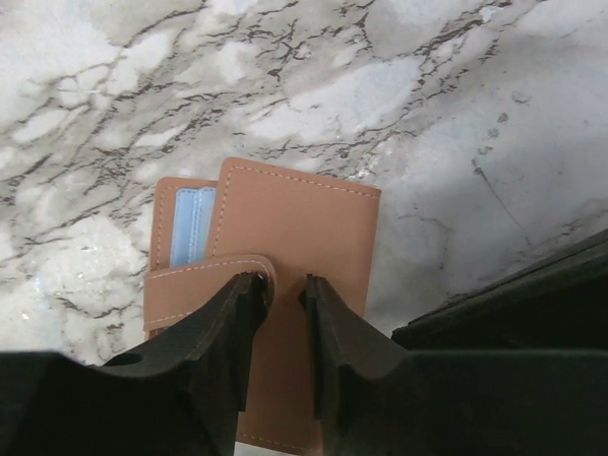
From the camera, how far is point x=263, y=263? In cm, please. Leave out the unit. 14.3
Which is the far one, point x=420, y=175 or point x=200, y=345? point x=420, y=175
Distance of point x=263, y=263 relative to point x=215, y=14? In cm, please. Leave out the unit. 9.3
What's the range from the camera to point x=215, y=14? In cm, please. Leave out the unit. 14.7
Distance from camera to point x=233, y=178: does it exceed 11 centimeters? Yep.
